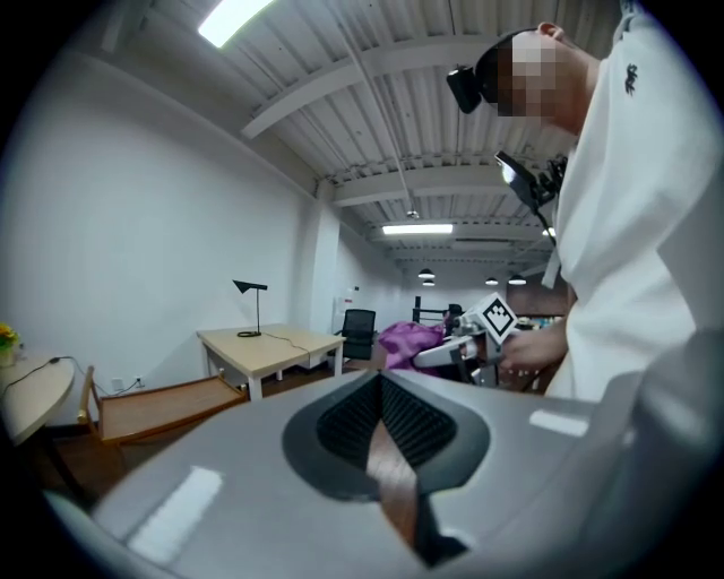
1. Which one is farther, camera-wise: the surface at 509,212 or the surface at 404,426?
The surface at 509,212
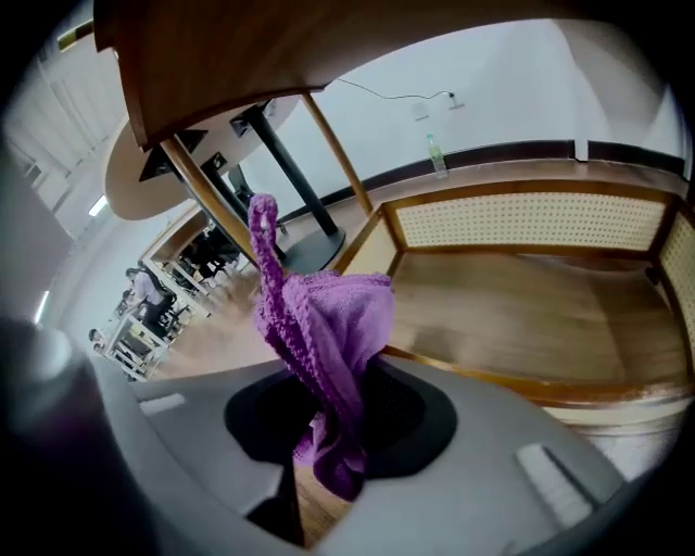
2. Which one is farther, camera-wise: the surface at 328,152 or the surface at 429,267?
The surface at 328,152
